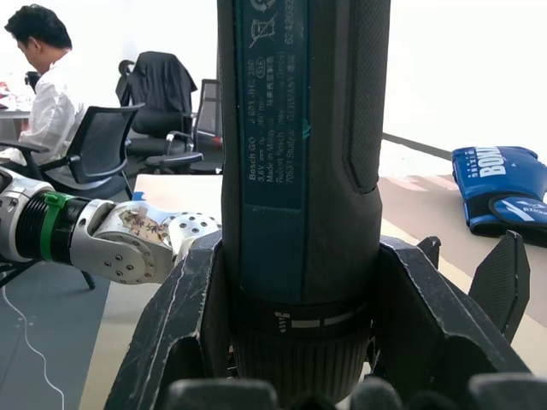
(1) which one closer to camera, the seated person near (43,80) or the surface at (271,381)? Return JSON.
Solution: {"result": "surface at (271,381)"}
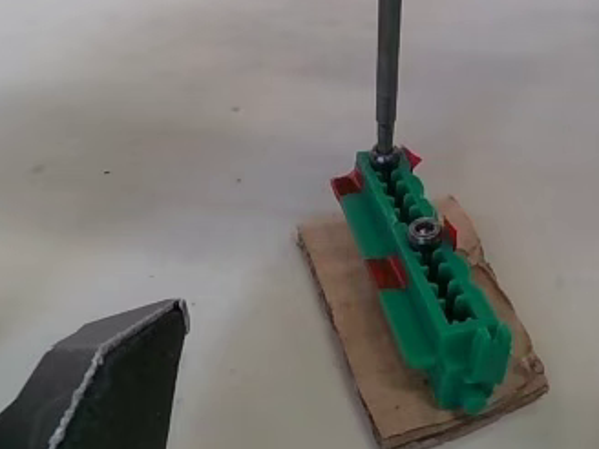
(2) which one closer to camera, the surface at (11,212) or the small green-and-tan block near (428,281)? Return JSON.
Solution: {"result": "small green-and-tan block near (428,281)"}
